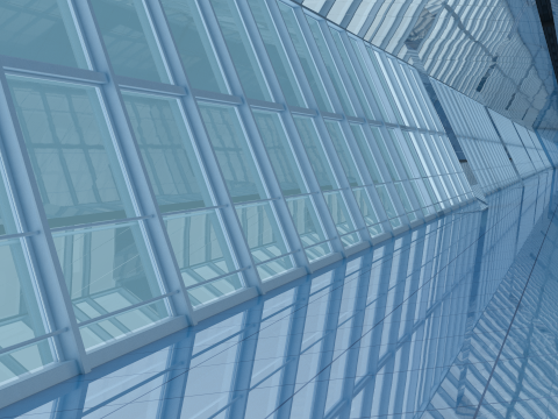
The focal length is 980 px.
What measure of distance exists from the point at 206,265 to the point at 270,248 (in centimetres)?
241

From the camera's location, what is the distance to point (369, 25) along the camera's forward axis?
22000mm

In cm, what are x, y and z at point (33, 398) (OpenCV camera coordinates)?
(-145, 103, 689)

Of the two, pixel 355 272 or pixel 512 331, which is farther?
pixel 355 272

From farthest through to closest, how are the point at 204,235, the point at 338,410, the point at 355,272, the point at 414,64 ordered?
the point at 204,235 > the point at 414,64 > the point at 355,272 > the point at 338,410

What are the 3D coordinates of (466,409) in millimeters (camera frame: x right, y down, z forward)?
(801, 796, 4634)

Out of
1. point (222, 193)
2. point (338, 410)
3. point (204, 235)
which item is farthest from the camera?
point (204, 235)

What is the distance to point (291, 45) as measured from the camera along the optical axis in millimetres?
17478

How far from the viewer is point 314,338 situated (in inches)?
297

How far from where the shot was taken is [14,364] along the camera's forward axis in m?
38.2

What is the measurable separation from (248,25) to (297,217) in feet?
42.1

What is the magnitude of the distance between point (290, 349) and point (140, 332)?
1.93 meters

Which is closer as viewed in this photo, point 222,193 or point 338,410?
point 338,410

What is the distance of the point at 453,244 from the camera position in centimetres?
1458

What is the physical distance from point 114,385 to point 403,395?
2.34 metres

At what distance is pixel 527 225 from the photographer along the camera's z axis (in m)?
16.5

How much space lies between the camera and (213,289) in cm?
2976

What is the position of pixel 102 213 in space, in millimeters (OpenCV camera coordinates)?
(-5500, -30, 33805)

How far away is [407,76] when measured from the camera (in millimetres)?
25432

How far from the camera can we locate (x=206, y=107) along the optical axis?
100 feet

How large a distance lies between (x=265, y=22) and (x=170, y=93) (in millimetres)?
21999

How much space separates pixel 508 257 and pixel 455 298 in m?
3.03
